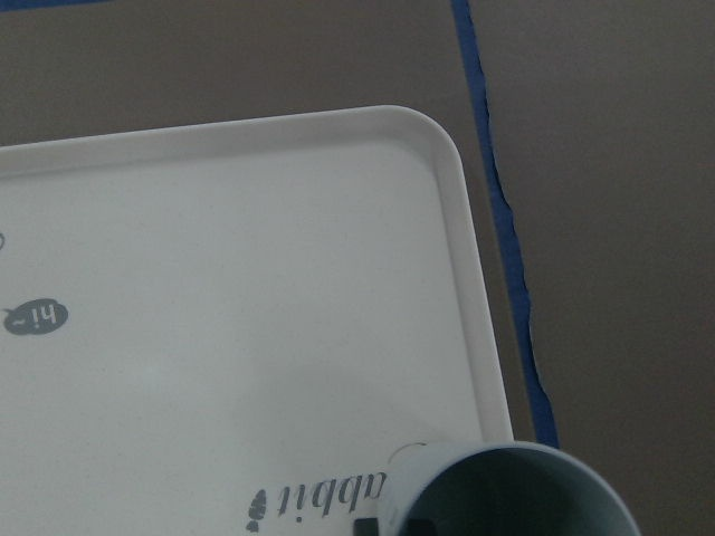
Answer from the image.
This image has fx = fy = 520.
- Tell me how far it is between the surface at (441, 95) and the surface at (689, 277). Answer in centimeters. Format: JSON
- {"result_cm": 15.3}
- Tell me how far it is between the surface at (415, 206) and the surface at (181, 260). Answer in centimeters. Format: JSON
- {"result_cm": 11.5}
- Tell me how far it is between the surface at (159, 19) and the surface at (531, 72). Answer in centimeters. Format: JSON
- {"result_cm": 19.9}
